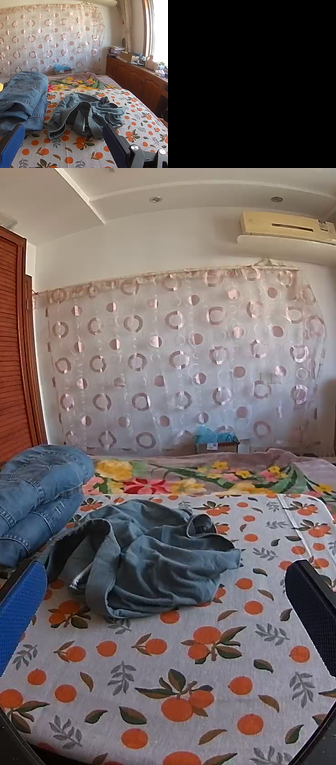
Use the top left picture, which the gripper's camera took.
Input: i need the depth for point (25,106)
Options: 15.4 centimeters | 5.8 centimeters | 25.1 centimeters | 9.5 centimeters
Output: 25.1 centimeters
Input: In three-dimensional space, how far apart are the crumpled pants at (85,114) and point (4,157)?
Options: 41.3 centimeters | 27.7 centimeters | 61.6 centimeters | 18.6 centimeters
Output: 27.7 centimeters
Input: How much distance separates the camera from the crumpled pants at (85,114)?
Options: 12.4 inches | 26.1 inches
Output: 12.4 inches
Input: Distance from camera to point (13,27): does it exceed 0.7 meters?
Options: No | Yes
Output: Yes
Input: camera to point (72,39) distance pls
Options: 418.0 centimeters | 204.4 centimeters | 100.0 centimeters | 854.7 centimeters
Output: 204.4 centimeters
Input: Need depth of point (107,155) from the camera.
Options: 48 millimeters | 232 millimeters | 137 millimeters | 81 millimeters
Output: 232 millimeters
